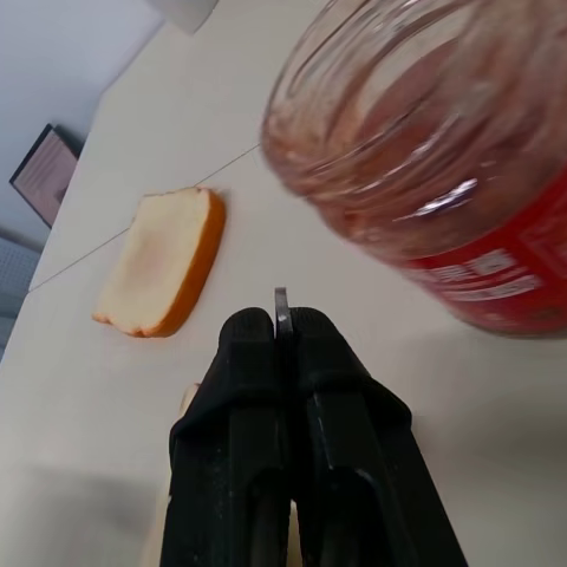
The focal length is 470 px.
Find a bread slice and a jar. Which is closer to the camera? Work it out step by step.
Bread slice: at (154, 286), depth ≈ 30.2 cm
Jar: at (437, 188), depth ≈ 8.2 cm
Depths: 8.2 < 30.2
Answer: jar
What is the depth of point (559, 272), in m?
0.09
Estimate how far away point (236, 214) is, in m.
0.28
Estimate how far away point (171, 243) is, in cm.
30.5
